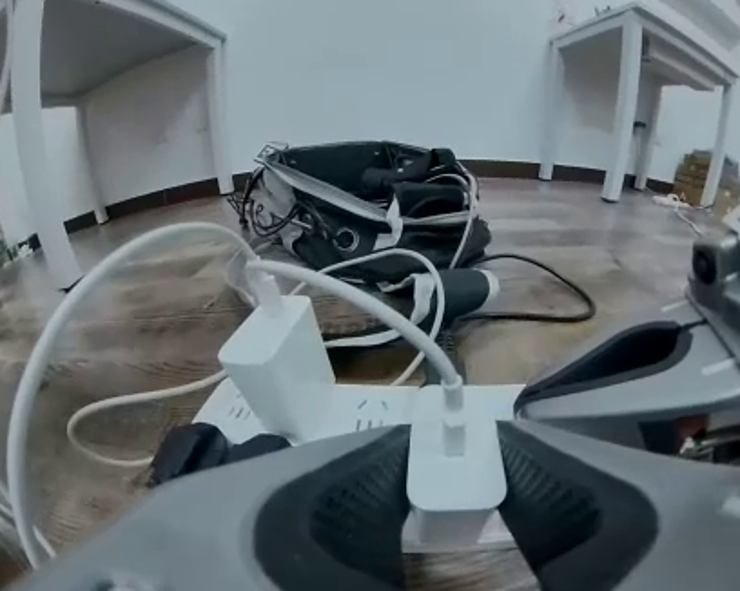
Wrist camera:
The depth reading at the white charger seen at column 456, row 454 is 8.1 centimetres.
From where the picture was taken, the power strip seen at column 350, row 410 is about 16.2 centimetres away.
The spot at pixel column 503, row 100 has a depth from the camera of 105.9 centimetres.
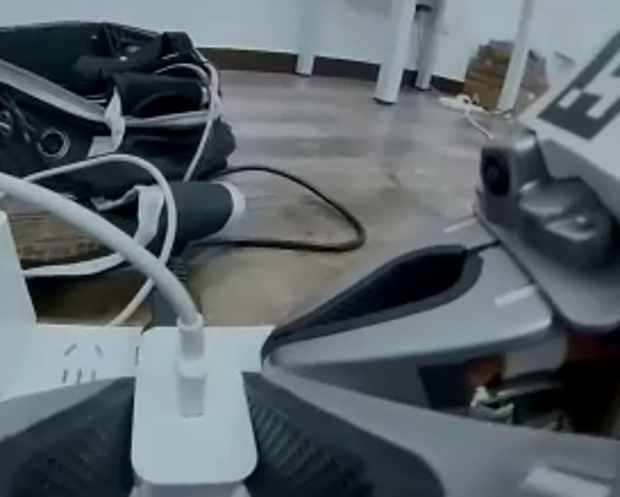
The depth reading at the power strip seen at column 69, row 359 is 12.7 centimetres.
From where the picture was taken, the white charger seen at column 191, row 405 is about 8.4 centimetres away.
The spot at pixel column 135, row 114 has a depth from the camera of 26.9 centimetres.
